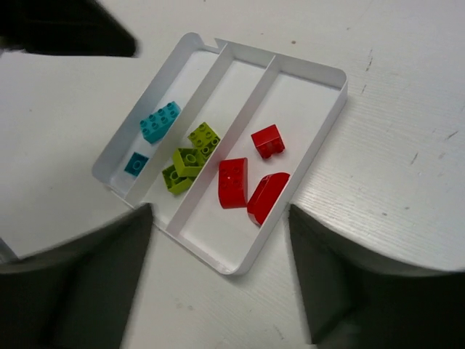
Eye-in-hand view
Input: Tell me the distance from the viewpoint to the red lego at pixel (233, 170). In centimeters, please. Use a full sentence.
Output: The red lego at pixel (233, 170) appears at a camera distance of 34.3 cm.
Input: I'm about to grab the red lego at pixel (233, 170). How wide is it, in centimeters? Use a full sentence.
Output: Side to side, the width of the red lego at pixel (233, 170) is about 3.4 cm.
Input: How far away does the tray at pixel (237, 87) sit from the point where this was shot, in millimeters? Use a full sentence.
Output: Measured from the camera, the tray at pixel (237, 87) is 407 mm away.
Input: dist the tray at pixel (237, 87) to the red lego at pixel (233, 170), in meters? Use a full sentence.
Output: The tray at pixel (237, 87) and the red lego at pixel (233, 170) sit about 0.136 m from each other.
